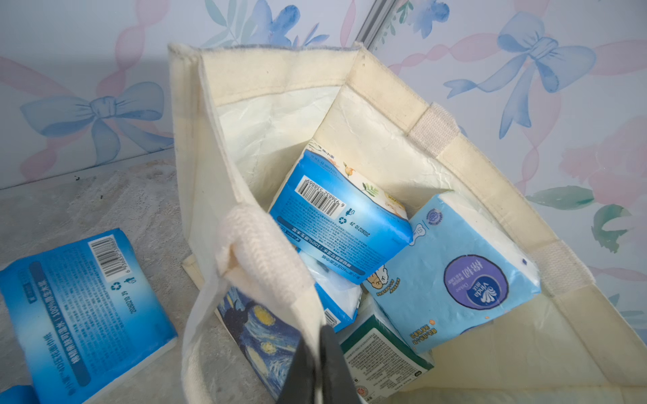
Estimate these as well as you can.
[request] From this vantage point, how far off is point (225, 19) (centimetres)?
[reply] 31.4
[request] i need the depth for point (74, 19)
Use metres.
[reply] 0.220
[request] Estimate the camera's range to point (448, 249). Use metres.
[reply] 0.208
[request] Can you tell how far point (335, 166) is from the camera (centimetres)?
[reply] 22.5
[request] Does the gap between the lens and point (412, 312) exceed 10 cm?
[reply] yes
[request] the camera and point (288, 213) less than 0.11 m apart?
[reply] no
